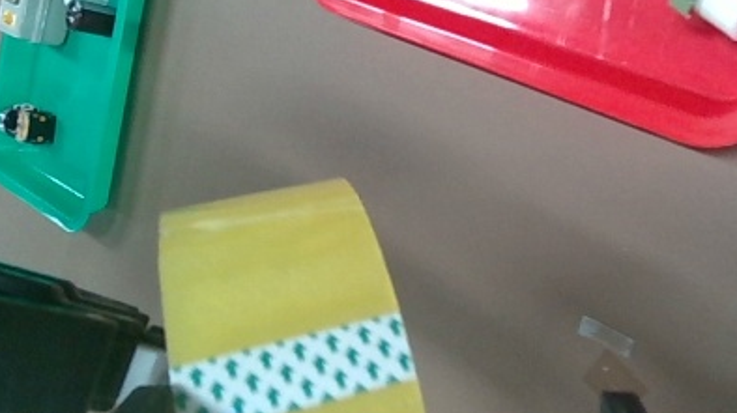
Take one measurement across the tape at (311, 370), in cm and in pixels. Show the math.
Actual span ≈ 1.6 cm
Edge pixels: (282, 341), (299, 410)
Span in the image = sqrt((299 - 282)^2 + (410 - 341)^2) = 71 px
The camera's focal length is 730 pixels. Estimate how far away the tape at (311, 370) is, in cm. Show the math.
Distance = focal length * actual span / span in the image = 730 * 1.6 / 71 = 16.5 cm
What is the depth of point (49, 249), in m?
0.781
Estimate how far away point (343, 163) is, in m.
0.516
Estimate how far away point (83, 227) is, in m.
0.739
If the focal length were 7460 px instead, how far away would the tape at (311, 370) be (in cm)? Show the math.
Distance = focal length * actual span / span in the image = 7460 * 1.6 / 71 = 168.1 cm
